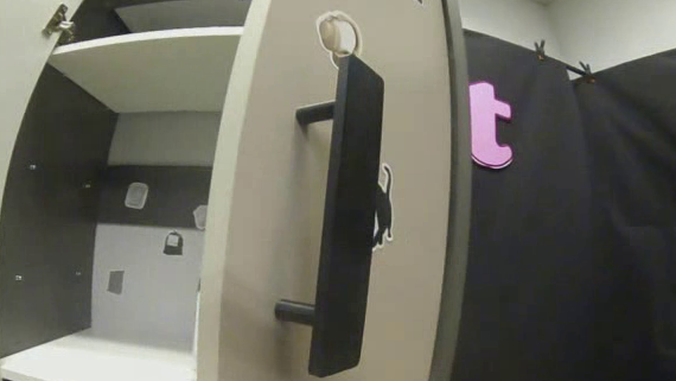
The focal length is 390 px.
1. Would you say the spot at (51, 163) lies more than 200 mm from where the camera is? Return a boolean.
true
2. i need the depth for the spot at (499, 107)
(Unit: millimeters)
1023 mm
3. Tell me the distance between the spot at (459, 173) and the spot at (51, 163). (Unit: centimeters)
52.5 cm
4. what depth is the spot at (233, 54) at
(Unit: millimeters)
458 mm
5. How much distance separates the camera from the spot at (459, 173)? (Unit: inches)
14.6 in
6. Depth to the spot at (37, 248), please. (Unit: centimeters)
39.2 cm
